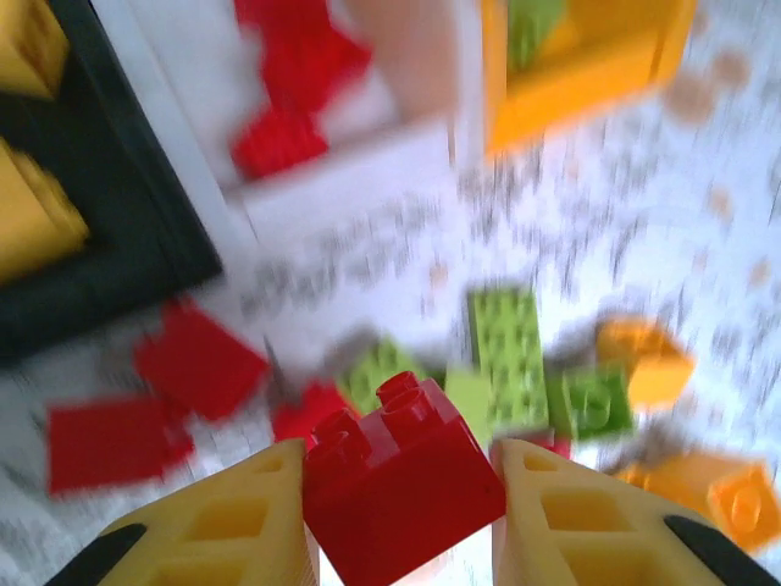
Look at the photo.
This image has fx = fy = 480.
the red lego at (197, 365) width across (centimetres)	4
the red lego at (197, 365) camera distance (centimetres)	18
